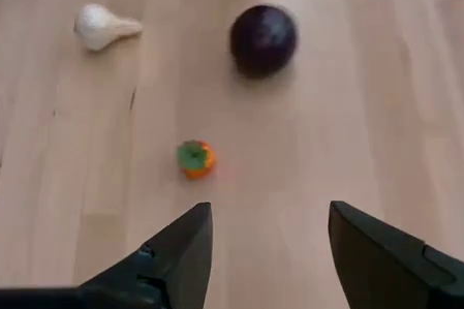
From the hand's current position, the garlic at column 101, row 27 is to the left.
Going by the hand-eye camera, the hand must shift toward the garlic at column 101, row 27 up.
